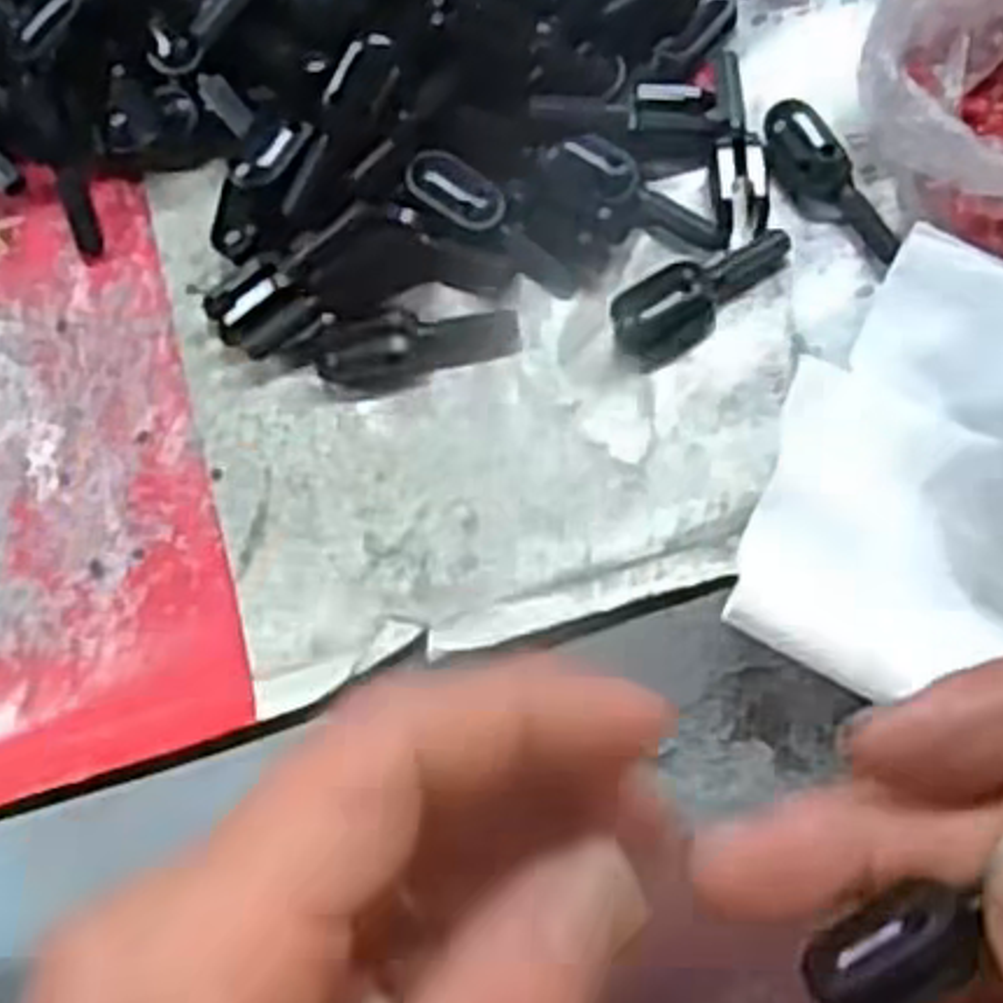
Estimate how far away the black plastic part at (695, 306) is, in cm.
31.4
